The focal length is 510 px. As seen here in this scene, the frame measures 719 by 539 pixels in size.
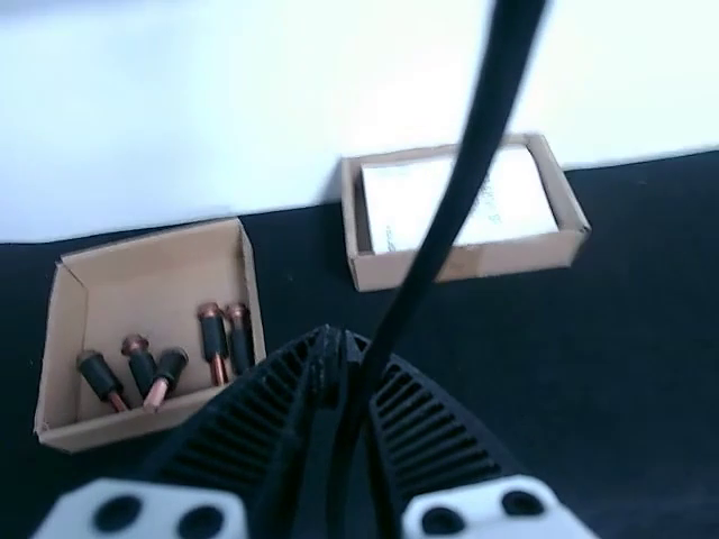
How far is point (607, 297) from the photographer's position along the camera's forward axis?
41.1cm

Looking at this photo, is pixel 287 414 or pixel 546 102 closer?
pixel 287 414

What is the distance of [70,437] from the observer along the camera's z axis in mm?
374

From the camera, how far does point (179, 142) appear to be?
1.412 ft

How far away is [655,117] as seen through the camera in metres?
0.462

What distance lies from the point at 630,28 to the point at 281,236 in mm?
337

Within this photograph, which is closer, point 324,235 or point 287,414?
point 287,414

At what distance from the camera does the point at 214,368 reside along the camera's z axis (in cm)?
40.3

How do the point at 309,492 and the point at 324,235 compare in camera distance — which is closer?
the point at 309,492

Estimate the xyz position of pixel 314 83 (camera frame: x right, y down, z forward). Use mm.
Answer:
(-30, -138, 396)

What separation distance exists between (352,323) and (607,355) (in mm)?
198

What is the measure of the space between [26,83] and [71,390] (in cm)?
23.6

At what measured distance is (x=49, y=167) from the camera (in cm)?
44.5

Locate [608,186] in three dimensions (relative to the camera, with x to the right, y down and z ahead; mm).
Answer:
(235, -69, 473)

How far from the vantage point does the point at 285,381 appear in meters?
0.112

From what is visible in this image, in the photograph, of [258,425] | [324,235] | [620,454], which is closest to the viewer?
[258,425]

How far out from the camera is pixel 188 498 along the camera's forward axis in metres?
0.075

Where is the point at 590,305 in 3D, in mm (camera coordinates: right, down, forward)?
(189, 35, 408)

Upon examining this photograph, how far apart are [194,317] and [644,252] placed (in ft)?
1.260

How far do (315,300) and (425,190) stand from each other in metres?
0.136

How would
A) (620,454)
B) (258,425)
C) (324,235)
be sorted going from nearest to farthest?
(258,425), (620,454), (324,235)

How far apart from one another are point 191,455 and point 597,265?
414 millimetres

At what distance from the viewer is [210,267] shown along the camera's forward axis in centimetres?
46.7
